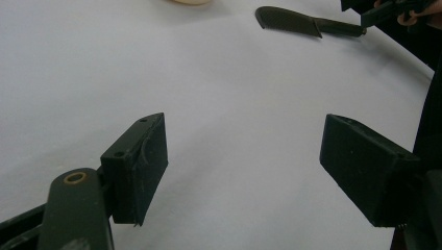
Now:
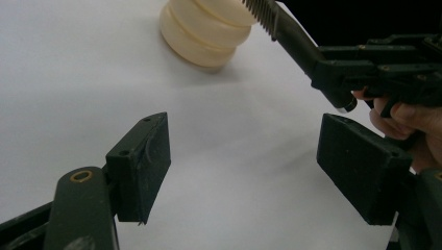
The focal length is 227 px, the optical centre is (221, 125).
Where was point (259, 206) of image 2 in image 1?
[280, 120]
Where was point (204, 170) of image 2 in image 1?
[218, 94]
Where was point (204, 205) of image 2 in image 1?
[226, 123]
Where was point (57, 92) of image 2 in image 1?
[54, 42]
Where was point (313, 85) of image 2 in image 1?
moved
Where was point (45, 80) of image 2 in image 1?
[38, 33]
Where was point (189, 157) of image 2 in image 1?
[200, 85]
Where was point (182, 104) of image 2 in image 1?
[181, 40]
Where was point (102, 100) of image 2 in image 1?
[100, 44]
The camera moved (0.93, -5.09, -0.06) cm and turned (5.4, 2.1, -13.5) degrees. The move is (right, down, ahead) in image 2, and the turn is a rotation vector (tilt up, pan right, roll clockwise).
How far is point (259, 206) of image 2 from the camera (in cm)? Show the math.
In image 1: (280, 120)
Lens distortion: small
With the camera's turn undone = (280, 120) rotated by (-5.4, -2.1, 13.5) degrees = (269, 154)
Shift in y = 154 - 206 = -52 px
Pixels from centre = 154 - 125 = 29 px
Depth = (focal length * move down - pixels from centre * move ahead) / shift = (227 * (-5.09) - 29 * (-0.06)) / (-52) = (-1155.43 - (-1.74)) / (-52) = -1153.69 / (-52) = 22.2 cm
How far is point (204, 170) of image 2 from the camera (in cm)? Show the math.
In image 1: (218, 94)
Lens distortion: small
With the camera's turn undone = (218, 94) rotated by (-5.4, -2.1, 13.5) degrees = (215, 115)
Shift in y = 115 - 170 = -55 px
Pixels from centre = 115 - 125 = -10 px
Depth = (focal length * move down - pixels from centre * move ahead) / shift = (227 * (-5.09) - (-10) * (-0.06)) / (-55) = (-1155.43 - 0.6) / (-55) = -1156.03 / (-55) = 21.0 cm
